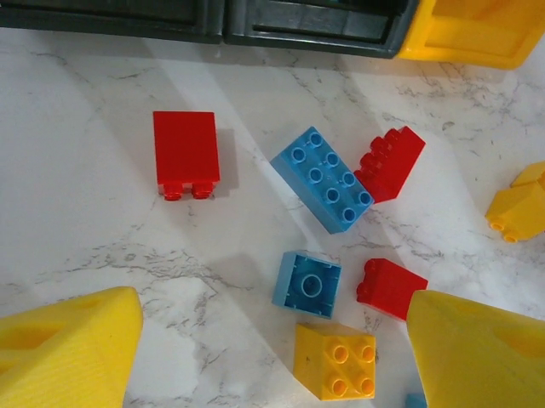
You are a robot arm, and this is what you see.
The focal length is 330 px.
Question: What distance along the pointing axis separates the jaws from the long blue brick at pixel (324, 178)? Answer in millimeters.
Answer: 120 mm more.

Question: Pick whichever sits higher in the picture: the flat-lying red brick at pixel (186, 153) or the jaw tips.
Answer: In the picture, the flat-lying red brick at pixel (186, 153) appears higher than the jaw tips.

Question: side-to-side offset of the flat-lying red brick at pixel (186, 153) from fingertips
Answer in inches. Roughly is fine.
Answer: 2 in to the left or so.

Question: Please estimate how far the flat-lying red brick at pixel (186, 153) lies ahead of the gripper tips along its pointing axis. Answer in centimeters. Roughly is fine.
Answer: 9 cm or so.

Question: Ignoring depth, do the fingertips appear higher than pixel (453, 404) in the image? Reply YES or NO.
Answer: YES.

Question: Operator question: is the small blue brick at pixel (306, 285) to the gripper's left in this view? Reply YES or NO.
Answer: NO

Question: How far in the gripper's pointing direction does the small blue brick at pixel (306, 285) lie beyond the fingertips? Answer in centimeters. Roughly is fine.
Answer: 8 cm forward.

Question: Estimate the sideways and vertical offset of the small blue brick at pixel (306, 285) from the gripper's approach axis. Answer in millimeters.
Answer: Shift 19 mm to the right and 69 mm down.

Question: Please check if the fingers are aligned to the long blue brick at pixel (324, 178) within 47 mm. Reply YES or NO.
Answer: YES

